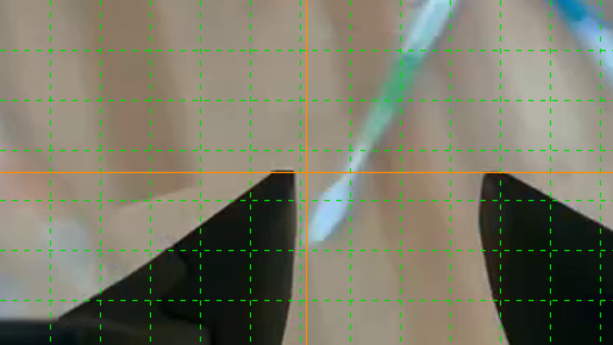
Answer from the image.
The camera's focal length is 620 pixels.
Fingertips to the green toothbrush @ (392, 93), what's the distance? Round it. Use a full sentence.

The separation between the fingertips and the green toothbrush @ (392, 93) measures 22 cm.

